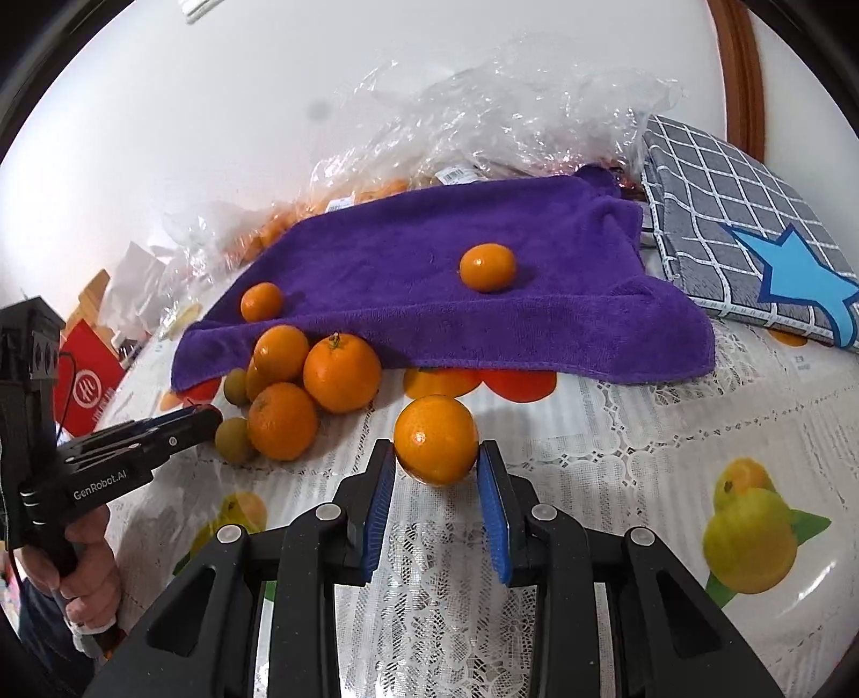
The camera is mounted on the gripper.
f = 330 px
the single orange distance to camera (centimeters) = 10.4
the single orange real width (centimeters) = 2.9
